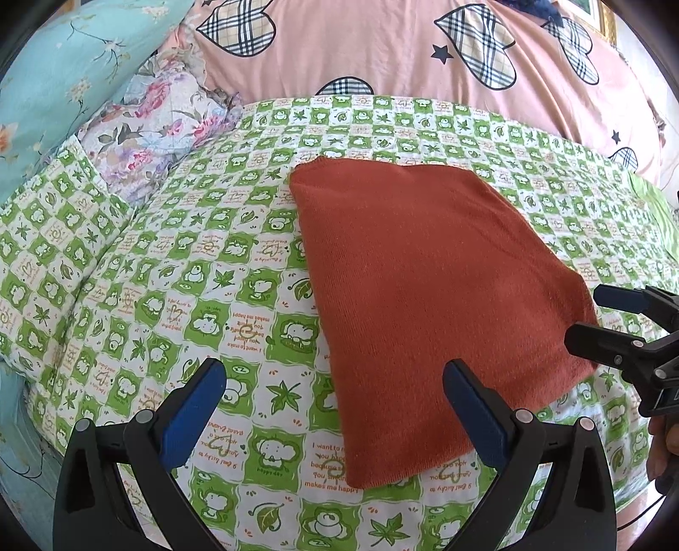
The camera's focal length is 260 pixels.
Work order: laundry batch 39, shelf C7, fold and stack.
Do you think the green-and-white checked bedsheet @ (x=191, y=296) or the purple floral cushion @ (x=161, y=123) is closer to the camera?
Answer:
green-and-white checked bedsheet
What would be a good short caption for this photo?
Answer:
Robot grippers working over a bed
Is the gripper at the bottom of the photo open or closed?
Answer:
It is open, with its two fingers spread well apart.
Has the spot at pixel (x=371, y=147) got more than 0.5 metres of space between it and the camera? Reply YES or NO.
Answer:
NO
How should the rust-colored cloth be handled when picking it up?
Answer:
Grip it gently by an edge and lift slowly so the fabric doesn't snag or bunch up.
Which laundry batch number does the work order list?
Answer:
Batch 39
